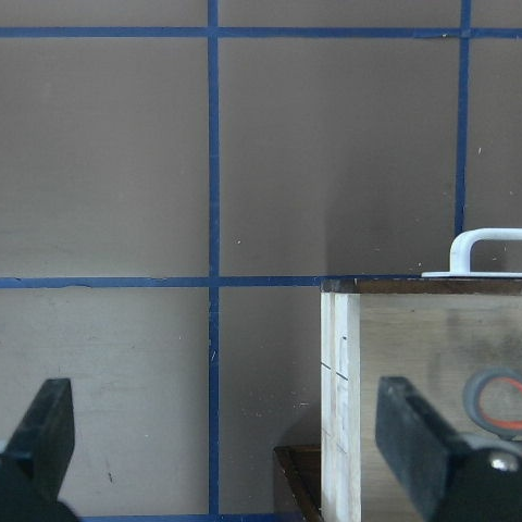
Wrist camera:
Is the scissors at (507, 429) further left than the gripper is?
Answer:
no
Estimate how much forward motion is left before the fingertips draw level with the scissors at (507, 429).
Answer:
around 20.1 cm
